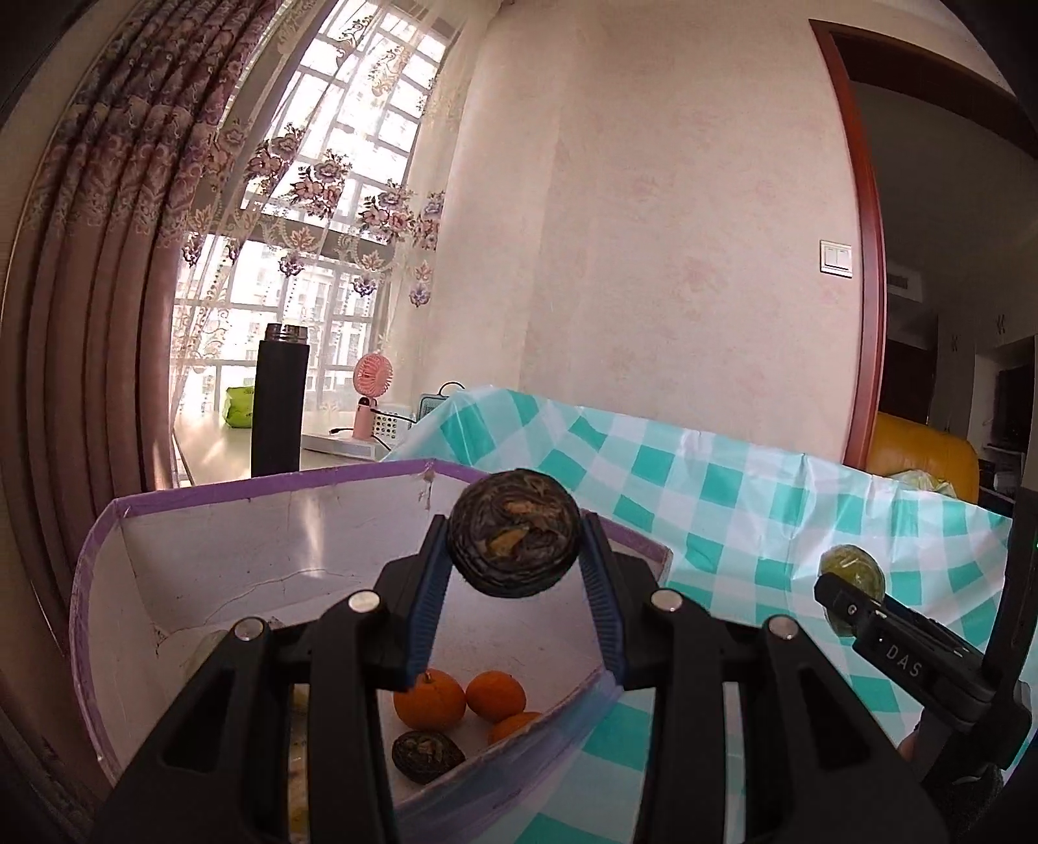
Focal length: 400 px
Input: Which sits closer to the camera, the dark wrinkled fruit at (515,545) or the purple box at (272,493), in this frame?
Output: The dark wrinkled fruit, I think.
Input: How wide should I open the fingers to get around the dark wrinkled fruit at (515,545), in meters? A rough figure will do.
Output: Around 0.04 m across.
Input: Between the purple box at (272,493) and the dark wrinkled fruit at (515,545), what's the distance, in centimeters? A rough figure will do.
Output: That's roughly 25 cm.
